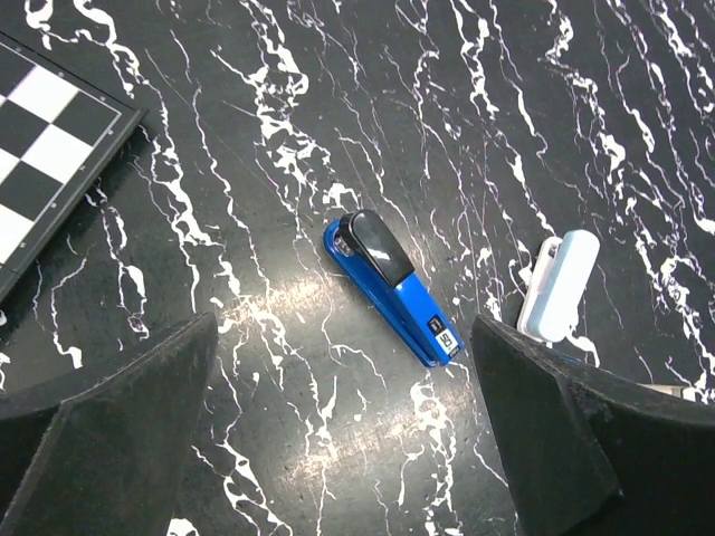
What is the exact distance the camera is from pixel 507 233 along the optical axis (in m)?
0.43

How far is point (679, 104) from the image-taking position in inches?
20.07

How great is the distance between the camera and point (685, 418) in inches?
2.42

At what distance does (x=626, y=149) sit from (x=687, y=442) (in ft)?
1.72

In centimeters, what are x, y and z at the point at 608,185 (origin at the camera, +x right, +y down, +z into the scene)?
(27.8, -9.2, 46.5)

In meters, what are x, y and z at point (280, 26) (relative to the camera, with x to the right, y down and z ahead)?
(-0.065, -0.233, 0.413)

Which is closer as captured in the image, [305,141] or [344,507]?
[344,507]

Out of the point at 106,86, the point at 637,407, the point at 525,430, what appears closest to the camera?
the point at 637,407

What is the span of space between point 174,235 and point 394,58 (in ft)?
0.90

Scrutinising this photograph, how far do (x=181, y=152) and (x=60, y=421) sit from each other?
341 mm

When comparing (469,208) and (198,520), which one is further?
(469,208)

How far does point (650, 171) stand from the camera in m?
0.48

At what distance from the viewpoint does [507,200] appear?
1.423ft

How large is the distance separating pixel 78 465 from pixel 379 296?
311 millimetres

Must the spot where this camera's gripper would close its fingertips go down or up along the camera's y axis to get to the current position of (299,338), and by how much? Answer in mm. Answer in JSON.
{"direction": "down", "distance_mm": 38}

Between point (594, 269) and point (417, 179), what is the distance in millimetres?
206

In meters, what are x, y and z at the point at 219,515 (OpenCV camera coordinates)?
(-0.098, 0.184, 0.328)

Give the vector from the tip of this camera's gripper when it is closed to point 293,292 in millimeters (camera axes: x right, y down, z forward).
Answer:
(-45, -1, 221)

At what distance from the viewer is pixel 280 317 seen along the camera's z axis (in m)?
0.36

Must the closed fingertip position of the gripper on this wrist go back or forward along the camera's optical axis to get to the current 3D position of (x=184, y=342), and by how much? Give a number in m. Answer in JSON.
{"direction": "back", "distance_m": 0.029}

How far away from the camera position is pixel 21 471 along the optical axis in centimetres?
6.1

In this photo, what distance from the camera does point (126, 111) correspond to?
0.35 metres

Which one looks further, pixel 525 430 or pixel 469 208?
pixel 469 208

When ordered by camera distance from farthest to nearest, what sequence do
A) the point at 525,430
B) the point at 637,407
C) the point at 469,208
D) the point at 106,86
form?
the point at 469,208, the point at 106,86, the point at 525,430, the point at 637,407

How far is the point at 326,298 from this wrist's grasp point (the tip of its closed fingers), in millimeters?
228

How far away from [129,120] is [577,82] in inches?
18.04

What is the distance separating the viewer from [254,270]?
36.7 centimetres
